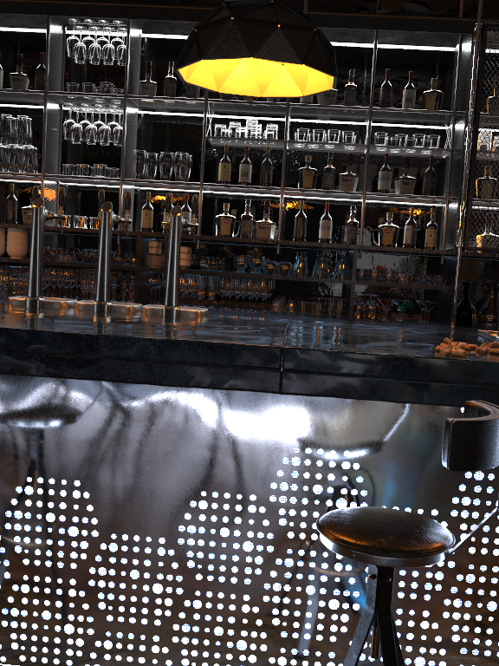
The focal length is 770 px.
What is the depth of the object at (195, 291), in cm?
547.6
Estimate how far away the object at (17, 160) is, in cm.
567.1
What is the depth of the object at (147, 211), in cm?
554.4
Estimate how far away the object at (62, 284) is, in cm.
554.2
